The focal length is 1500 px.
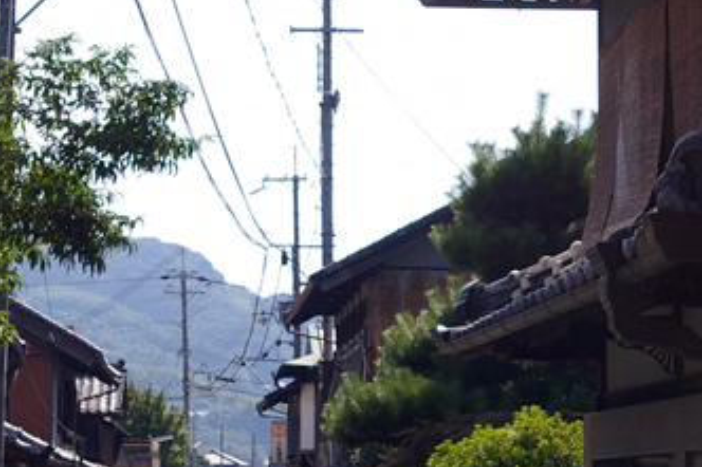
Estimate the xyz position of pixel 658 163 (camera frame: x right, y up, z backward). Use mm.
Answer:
(1907, 430, -9302)

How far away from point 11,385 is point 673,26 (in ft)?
96.4

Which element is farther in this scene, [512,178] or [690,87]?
[512,178]

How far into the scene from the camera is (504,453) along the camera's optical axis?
15791 millimetres

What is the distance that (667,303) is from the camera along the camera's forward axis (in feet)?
24.6

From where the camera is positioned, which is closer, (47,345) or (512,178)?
(512,178)

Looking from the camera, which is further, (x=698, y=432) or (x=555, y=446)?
(x=555, y=446)

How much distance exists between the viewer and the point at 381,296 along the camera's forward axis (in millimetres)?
34859

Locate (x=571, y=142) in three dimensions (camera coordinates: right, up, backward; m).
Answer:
(3.07, 1.26, -20.92)

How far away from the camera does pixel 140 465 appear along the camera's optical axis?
1929 inches

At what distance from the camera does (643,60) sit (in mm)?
10127

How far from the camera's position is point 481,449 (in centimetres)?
1598

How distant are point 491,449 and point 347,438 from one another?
629 centimetres

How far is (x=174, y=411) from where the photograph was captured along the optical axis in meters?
74.3

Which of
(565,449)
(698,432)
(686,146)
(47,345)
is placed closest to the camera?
(686,146)

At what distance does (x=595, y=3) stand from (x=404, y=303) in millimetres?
22477

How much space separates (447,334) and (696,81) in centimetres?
296

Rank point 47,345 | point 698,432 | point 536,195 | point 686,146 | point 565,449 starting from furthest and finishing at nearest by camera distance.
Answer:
point 47,345, point 536,195, point 565,449, point 698,432, point 686,146

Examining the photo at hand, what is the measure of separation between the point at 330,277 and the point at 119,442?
27.5 metres

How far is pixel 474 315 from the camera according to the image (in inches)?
448

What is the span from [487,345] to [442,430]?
9690 millimetres

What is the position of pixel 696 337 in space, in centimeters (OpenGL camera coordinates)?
(159, -48, -685)

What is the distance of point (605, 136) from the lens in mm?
10892
